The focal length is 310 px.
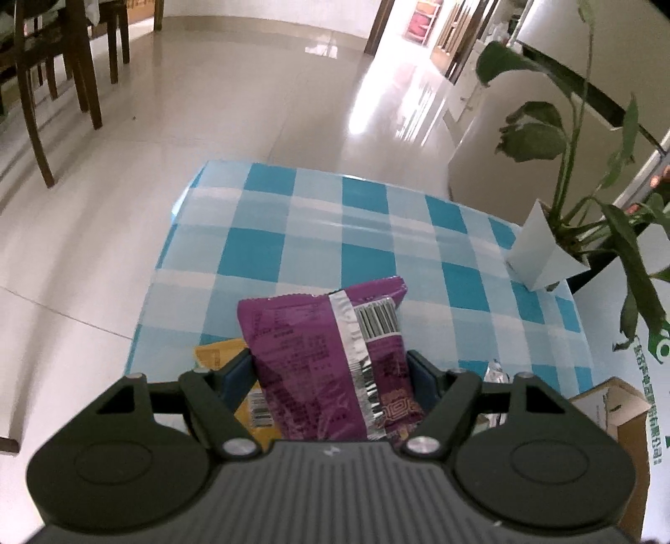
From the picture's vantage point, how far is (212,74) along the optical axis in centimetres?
112.7

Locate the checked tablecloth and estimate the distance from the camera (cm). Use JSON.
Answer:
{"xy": [318, 218], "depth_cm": 32.1}

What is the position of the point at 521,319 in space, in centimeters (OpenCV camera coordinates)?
(22.5, 4.7, 32.2)

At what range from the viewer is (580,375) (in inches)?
12.10

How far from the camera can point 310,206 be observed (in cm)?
32.7

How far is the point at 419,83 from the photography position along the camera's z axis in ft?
5.764

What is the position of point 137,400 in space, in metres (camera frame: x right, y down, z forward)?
(-0.055, 0.034, 0.070)

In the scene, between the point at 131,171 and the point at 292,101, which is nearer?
the point at 131,171

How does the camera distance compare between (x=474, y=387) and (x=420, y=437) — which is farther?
(x=474, y=387)

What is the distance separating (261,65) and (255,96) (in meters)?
0.435

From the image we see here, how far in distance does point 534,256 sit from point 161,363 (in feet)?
1.340

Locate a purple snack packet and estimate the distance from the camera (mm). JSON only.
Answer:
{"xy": [318, 356], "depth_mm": 130}

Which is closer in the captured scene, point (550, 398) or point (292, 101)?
point (550, 398)

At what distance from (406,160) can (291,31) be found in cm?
170.9

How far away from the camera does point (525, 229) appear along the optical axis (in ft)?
1.112

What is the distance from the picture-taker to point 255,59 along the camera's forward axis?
4.363ft

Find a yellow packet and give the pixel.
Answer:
[222,356]

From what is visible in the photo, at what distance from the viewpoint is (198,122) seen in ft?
2.868

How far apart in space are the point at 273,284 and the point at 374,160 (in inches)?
32.95

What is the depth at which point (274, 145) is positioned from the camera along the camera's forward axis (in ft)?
2.898
